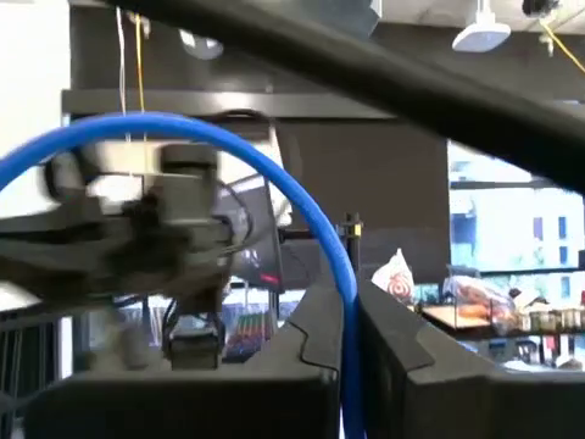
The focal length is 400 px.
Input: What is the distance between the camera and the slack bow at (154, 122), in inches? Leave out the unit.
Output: 4.2
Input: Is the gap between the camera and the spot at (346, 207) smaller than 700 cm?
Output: Yes
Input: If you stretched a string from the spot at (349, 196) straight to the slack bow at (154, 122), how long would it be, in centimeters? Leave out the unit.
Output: 340.2
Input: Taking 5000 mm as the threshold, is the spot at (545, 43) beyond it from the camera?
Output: No
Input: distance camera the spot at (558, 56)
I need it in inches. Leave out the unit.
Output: 146.0
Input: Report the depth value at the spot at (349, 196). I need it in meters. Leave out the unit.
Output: 3.460
